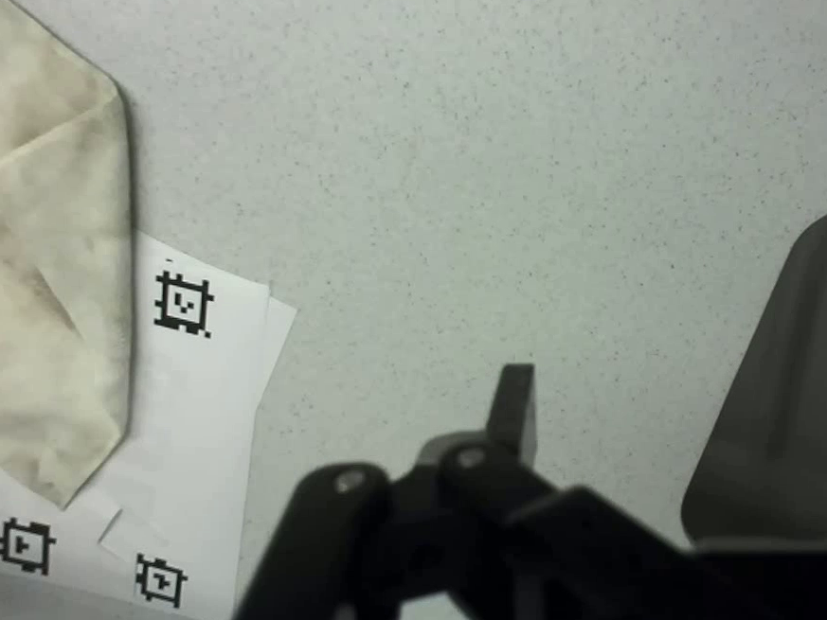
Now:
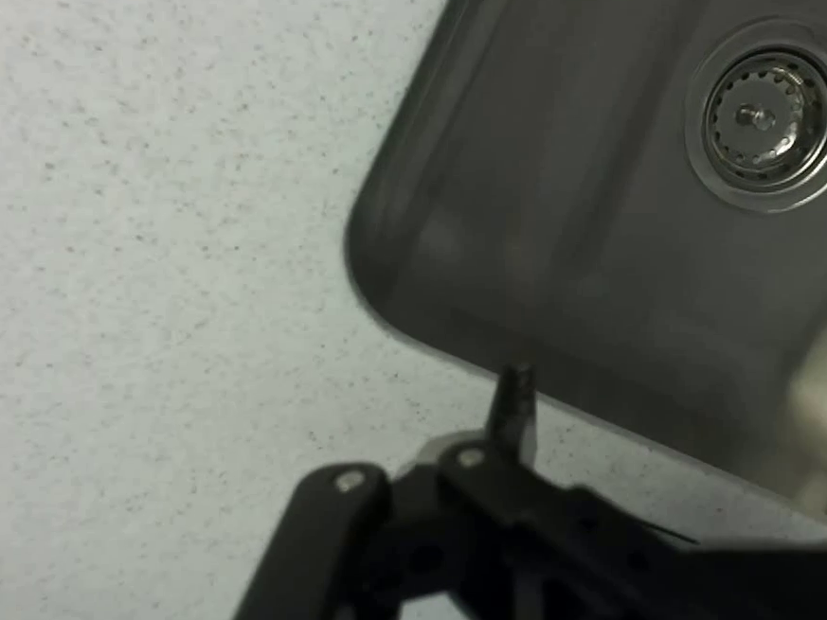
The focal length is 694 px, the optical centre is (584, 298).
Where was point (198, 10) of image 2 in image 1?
[602, 408]
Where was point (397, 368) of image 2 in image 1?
hidden
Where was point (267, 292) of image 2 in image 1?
hidden
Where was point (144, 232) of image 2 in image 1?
hidden
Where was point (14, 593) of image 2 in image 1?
out of view
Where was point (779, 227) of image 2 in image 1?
out of view
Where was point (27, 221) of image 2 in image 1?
hidden
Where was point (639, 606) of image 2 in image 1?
on the gripper
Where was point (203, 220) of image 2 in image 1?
hidden
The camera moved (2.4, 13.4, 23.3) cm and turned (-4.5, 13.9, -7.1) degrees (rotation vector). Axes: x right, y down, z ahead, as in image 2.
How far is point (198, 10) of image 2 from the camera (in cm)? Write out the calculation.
Match in image 1: (602, 408)
Lens distortion: small
Corrected for the turn = (602, 408) rotated by (4.5, -13.9, 7.1) degrees = (421, 345)
Disparity in y = 345 − 10 = 335 px
Pixels from centre = 345 − 298 = 47 px
Depth = (focal length × move down − pixels from centre × move ahead) ÷ disparity = (694 × 13.4 − 47 × 23.3) ÷ 335 = (9299.6 − 1095.1) ÷ 335 = 8204.5 ÷ 335 = 24.5 cm
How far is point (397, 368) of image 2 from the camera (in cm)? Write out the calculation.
Match in image 1: hidden, so can't triangulate
Estimated depth ≈ 28.1 cm
